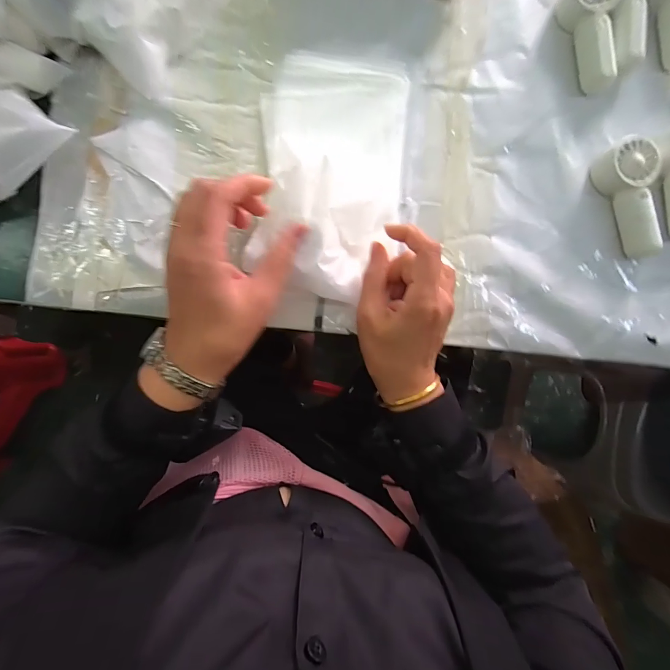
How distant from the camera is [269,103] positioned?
1.138ft

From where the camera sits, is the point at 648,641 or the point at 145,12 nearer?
the point at 145,12

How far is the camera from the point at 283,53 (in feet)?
1.148

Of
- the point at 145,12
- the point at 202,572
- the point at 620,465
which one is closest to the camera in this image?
the point at 202,572

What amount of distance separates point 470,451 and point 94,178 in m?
0.414

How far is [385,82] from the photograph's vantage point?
0.355 m

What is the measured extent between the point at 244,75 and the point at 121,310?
0.248 meters

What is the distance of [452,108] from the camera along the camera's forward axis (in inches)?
14.08

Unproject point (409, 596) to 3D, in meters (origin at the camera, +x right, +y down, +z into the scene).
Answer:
(0.045, 0.153, 0.227)

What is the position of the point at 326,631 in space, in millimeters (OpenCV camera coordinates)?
(-4, 154, 204)

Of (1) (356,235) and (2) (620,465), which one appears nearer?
(1) (356,235)

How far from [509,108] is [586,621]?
0.447 m

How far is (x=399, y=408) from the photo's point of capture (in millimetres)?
326

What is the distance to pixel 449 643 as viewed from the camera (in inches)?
8.31

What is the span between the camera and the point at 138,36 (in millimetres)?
320

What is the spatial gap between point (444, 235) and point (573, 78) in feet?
0.693

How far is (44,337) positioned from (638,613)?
2.001 m

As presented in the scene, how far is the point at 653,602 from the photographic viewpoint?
1030 millimetres

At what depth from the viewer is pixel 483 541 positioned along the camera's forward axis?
1.044 ft

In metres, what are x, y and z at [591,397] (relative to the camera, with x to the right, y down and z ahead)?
(0.629, 0.152, 0.904)

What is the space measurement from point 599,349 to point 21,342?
121.5 centimetres

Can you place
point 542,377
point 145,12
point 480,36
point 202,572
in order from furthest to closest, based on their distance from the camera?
point 542,377 > point 480,36 > point 145,12 > point 202,572
